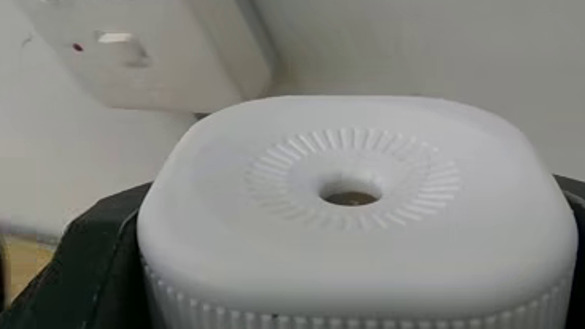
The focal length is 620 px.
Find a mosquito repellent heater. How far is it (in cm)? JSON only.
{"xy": [360, 258], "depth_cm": 6.7}
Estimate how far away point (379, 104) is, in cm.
10.7
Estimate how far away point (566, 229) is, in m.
0.072
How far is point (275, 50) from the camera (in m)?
0.234
